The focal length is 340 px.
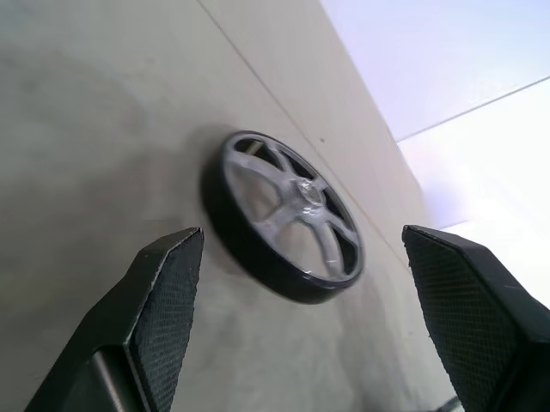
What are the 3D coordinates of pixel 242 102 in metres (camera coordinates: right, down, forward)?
(-0.019, -0.064, 0.202)

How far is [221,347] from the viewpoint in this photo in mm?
125

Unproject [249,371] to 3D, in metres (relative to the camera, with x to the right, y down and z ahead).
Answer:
(-0.010, 0.065, 0.134)

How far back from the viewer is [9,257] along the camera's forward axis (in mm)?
79

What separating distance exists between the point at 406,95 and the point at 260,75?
0.508 metres

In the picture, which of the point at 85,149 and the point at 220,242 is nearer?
the point at 85,149

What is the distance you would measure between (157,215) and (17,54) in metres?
0.063

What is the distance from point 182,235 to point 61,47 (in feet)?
0.260

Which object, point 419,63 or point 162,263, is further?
point 419,63

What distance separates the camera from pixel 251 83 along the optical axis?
0.724 ft

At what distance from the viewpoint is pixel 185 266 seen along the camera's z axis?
0.087 metres

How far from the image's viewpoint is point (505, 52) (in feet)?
1.894

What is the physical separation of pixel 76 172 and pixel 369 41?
0.583m

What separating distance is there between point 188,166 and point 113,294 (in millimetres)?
85

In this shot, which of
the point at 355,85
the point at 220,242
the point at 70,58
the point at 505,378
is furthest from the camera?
the point at 355,85

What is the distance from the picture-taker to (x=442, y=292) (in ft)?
0.265

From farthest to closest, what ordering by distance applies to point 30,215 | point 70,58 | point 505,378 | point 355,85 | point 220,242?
point 355,85 > point 220,242 > point 70,58 > point 30,215 > point 505,378

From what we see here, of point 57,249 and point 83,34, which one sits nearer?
point 57,249

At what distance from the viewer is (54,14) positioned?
0.112m

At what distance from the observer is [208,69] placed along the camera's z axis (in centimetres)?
18.2

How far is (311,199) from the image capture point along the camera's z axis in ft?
0.553

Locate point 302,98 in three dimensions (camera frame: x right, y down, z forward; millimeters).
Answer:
(25, -98, 296)

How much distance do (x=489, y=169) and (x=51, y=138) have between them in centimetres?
90.4
